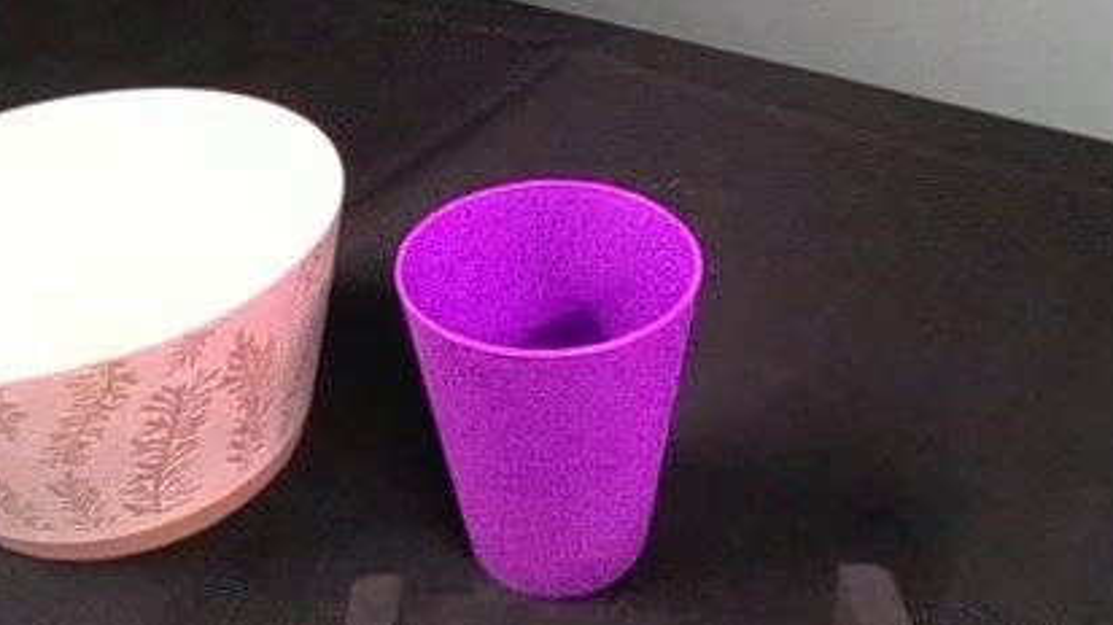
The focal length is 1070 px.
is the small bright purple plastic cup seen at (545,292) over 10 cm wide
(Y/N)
N
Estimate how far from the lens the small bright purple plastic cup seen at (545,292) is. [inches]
about 10.2 in
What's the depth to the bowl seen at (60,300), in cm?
about 31.0 cm
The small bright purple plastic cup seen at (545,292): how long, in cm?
about 9.2 cm
